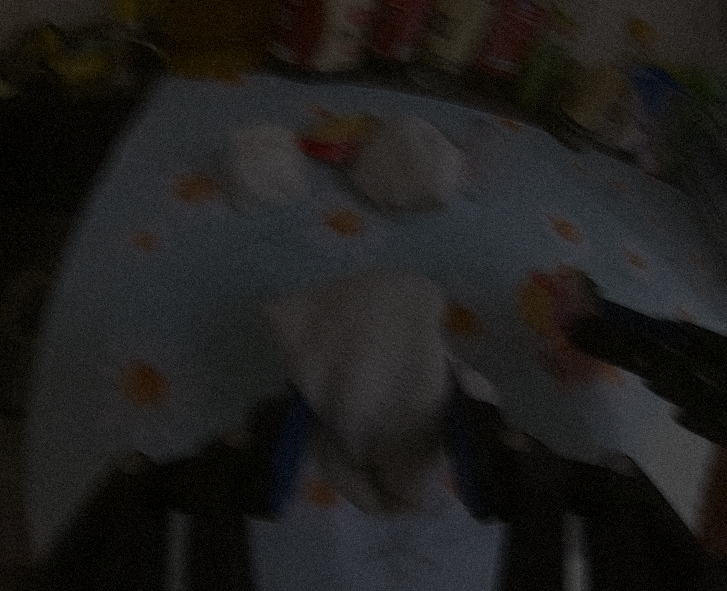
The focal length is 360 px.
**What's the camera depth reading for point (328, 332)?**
4.1 inches

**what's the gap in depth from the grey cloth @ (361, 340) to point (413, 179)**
4.3 inches

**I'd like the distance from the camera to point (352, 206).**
9.6 inches

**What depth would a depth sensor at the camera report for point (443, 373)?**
4.1 inches

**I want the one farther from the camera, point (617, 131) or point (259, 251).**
point (617, 131)

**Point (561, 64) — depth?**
14.1 inches

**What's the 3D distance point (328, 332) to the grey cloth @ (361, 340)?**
0.4 inches

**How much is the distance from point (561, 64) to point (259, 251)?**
17.9 inches

